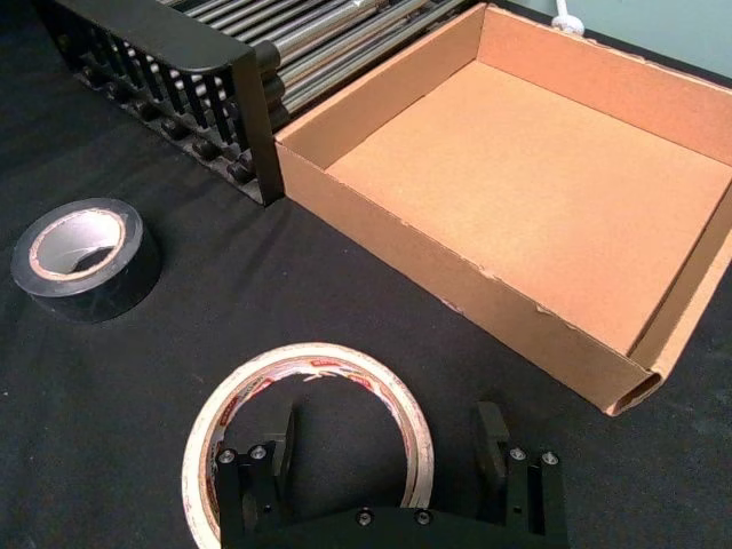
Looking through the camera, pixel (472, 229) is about 242 mm away.
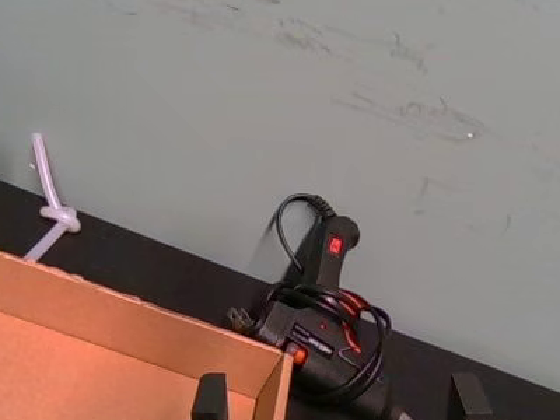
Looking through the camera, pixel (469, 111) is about 325 mm away.
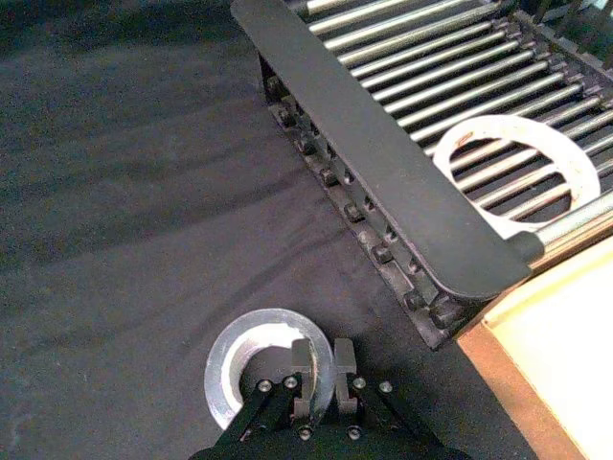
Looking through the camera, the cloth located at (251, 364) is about 190 mm away.
